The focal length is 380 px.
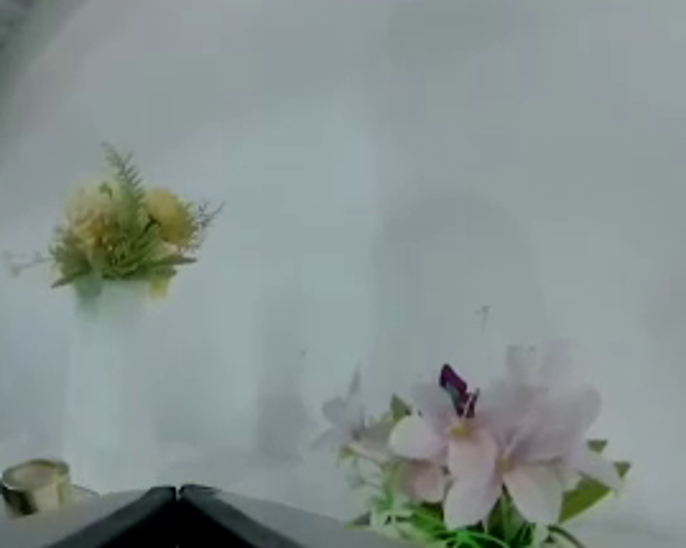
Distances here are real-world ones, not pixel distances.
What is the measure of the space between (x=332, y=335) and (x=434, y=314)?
0.461 feet

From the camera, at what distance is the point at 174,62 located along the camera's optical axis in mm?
713

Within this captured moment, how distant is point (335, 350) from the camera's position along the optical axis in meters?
0.541

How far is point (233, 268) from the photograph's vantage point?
2.061ft

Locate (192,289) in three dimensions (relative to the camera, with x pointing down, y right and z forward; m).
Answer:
(0.028, -0.271, 0.665)

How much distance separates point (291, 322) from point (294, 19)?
49.4 cm

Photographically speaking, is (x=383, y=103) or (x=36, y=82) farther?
(x=36, y=82)

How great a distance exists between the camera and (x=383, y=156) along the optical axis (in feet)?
1.713

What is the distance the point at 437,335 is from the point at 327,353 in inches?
5.98

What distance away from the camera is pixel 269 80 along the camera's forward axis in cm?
60.6

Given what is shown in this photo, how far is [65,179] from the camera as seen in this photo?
3.017ft

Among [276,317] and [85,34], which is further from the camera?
[85,34]

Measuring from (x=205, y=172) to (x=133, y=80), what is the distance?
1.283ft

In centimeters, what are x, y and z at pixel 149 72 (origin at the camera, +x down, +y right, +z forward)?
(-48.3, -41.1, 75.3)

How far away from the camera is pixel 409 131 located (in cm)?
50.8

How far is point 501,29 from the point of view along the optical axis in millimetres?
453

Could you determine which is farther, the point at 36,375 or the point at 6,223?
the point at 6,223

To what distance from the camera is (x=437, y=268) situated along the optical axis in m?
0.490

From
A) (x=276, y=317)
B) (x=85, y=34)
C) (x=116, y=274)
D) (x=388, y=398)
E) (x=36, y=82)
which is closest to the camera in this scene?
(x=116, y=274)

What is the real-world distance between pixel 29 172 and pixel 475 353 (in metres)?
1.496

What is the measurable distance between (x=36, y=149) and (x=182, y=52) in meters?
0.818

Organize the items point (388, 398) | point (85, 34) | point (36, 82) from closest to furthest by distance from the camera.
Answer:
point (388, 398), point (85, 34), point (36, 82)

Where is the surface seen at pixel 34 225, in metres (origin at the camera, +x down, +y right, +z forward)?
(-0.188, -1.040, 1.023)
